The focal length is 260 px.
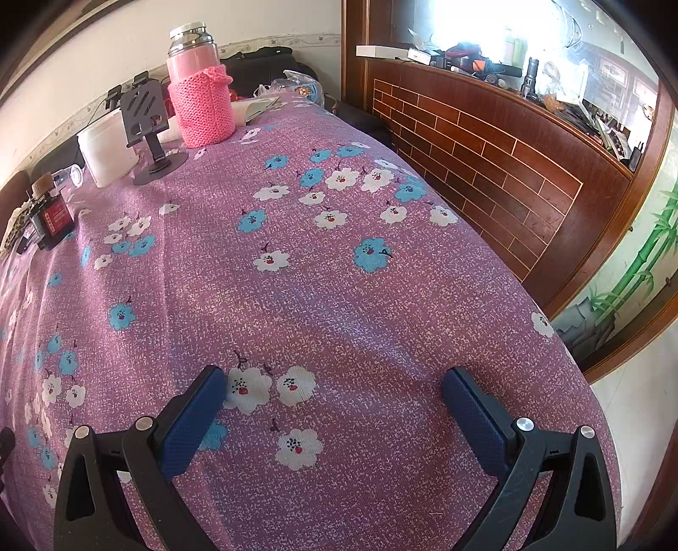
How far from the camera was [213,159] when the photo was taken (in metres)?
0.240

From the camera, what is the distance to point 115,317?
127mm

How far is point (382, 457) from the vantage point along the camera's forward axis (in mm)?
92

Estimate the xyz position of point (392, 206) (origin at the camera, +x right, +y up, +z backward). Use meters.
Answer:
(0.039, 0.058, -0.166)

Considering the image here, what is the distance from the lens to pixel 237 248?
0.531 ft

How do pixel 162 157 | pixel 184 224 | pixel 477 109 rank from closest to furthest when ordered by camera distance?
pixel 184 224, pixel 162 157, pixel 477 109

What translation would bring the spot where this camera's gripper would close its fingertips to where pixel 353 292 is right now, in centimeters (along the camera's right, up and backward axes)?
(0.9, 3.7, -1.1)

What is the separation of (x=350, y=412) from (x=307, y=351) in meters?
0.035

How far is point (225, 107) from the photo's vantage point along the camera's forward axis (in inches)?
10.08

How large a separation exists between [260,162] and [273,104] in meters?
0.259

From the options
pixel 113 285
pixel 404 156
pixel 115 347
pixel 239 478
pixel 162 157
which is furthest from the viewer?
pixel 404 156

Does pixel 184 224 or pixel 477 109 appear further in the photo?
pixel 477 109

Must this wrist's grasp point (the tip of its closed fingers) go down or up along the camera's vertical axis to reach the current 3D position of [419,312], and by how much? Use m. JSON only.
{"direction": "up", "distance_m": 0.026}

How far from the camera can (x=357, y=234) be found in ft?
0.532

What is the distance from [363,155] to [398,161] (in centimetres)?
3.4

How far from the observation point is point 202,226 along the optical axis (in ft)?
0.579

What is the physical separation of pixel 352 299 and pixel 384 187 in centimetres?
9.2

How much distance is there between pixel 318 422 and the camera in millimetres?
102

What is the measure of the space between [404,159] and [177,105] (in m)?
0.897

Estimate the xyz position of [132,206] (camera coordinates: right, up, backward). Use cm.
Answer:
(-21.4, 9.1, -20.3)

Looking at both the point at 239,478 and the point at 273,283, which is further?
the point at 273,283

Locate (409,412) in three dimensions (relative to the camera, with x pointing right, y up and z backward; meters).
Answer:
(0.033, -0.053, -0.103)

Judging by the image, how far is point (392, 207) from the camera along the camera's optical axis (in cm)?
16.6

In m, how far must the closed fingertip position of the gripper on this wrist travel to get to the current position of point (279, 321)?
0.036

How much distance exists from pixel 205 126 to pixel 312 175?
19.3 centimetres

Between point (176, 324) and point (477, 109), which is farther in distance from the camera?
point (477, 109)

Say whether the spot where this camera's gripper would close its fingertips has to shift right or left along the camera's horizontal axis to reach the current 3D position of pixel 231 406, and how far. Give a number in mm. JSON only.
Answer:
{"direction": "left", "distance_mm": 48}
